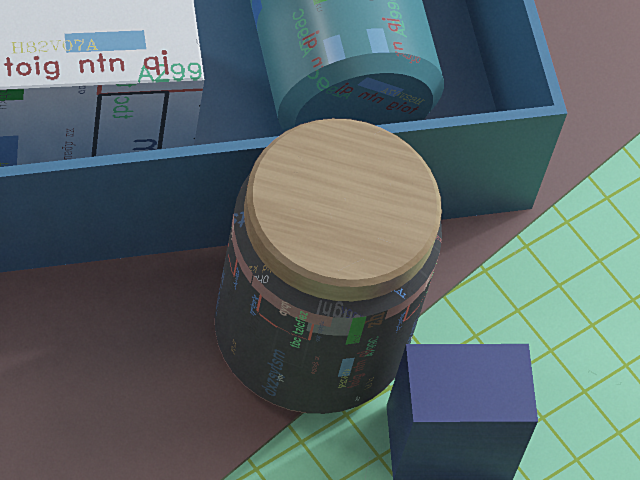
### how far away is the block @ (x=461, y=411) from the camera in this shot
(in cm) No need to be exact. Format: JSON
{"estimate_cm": 105}

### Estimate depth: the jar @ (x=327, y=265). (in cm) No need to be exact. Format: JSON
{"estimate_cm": 101}

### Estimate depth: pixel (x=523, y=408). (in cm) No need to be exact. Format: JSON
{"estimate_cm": 106}

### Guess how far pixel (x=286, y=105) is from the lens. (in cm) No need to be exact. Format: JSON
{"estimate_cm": 112}

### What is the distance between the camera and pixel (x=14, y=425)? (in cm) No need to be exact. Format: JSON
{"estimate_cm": 108}

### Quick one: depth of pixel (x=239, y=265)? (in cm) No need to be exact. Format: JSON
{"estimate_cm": 104}

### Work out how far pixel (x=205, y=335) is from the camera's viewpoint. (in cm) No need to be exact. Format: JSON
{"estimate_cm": 111}

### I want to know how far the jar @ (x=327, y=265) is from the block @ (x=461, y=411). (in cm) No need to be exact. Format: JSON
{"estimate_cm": 9}

